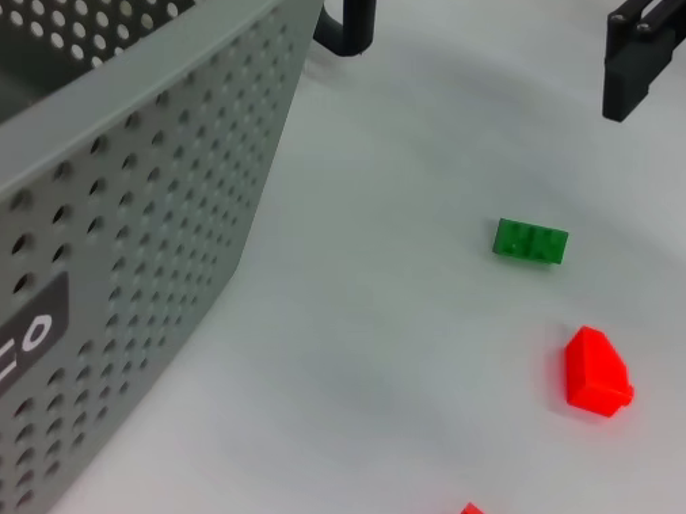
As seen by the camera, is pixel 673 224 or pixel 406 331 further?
pixel 673 224

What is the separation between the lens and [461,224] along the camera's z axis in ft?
1.291

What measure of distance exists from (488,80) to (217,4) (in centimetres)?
35.2

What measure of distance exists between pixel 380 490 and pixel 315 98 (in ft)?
0.727

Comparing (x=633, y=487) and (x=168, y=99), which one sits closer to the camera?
(x=168, y=99)

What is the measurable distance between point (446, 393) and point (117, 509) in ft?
0.429

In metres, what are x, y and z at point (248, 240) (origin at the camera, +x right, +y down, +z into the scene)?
(-0.040, -0.007, 0.347)

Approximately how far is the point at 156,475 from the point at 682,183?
348 millimetres

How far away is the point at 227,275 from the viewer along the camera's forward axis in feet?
0.989

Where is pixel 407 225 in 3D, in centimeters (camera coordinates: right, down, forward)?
(3.0, -1.4, 38.2)

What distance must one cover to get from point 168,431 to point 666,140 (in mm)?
366

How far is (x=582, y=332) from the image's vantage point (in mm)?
346

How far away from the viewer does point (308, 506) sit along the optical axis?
271 mm

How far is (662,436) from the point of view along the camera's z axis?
33.8cm

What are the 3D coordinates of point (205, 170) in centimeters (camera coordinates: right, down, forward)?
(-3.5, -2.2, 21.2)

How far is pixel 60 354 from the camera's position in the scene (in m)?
0.182

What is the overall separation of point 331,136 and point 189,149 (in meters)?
0.224

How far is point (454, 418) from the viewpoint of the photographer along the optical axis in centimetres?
31.3

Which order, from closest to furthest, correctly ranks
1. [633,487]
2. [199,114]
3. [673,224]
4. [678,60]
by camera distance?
[199,114], [633,487], [673,224], [678,60]

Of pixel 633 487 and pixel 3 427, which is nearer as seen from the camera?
pixel 3 427

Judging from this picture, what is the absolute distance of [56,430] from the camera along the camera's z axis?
20.2cm

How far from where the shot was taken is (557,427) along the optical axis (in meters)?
0.325

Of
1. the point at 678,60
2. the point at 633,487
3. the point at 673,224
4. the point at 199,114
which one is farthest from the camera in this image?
the point at 678,60
